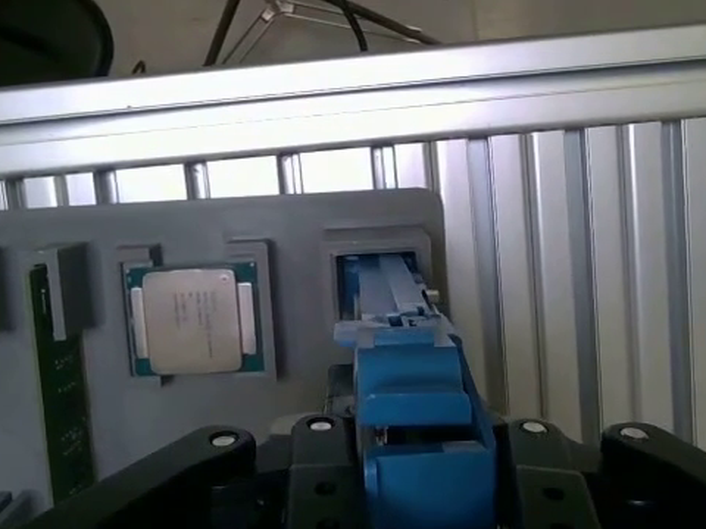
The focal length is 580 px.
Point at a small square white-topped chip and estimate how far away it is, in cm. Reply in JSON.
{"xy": [193, 322], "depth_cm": 22.8}
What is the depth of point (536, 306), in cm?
24.6
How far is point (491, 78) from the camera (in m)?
0.240
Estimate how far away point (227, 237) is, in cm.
23.8
